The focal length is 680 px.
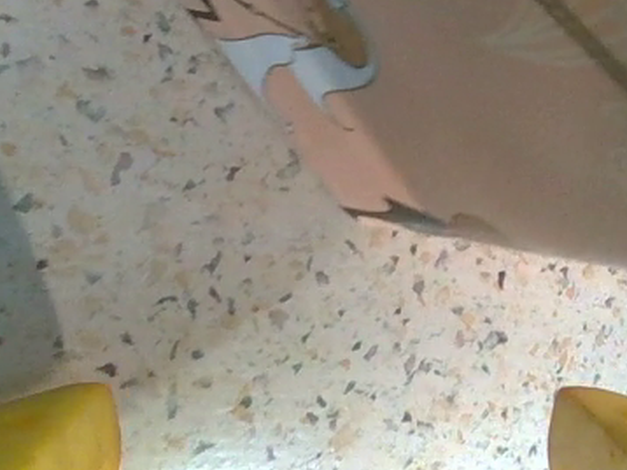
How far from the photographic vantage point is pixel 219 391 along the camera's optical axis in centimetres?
11.0

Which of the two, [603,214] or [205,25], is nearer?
[603,214]

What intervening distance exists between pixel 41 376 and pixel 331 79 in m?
0.057

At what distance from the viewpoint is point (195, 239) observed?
106 mm

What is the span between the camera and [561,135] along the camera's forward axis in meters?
0.062

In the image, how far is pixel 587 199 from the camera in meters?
0.066

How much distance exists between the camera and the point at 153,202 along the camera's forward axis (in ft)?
0.334

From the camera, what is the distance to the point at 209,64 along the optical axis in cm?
10.3

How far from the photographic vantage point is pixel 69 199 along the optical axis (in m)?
0.096

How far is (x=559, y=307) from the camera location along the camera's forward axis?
0.475 feet

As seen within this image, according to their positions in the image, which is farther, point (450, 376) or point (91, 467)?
point (450, 376)

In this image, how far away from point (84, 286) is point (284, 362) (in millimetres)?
35

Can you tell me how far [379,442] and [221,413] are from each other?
0.104 feet

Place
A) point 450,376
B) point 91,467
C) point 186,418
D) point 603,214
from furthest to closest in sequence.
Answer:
1. point 450,376
2. point 186,418
3. point 91,467
4. point 603,214

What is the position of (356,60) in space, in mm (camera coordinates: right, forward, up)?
(5, 77, 20)

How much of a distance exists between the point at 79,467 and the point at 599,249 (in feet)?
0.212

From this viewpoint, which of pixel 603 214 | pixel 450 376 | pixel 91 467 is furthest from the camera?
pixel 450 376

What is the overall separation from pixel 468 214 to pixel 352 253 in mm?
36

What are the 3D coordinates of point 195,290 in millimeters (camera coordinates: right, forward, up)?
(-18, 106, -8)

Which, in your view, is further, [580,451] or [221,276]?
[221,276]

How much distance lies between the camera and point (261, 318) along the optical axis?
112 mm

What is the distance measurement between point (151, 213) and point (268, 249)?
20mm

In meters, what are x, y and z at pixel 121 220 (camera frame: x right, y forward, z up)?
(-0.028, 0.100, 0.002)
